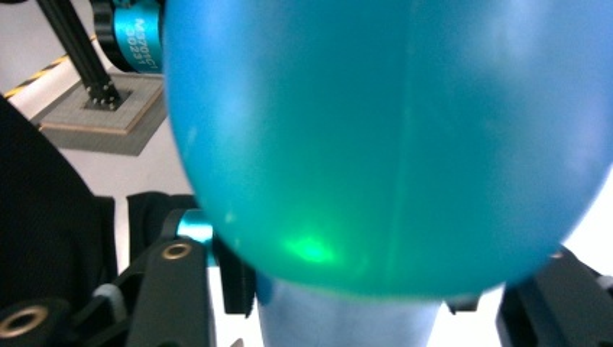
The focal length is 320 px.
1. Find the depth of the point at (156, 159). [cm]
142.6 centimeters
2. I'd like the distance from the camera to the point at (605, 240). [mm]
254 millimeters
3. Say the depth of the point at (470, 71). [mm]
46 millimeters
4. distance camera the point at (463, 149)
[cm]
4.7 centimeters
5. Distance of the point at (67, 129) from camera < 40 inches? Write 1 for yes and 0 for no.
0
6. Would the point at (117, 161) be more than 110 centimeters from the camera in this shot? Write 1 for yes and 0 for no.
1
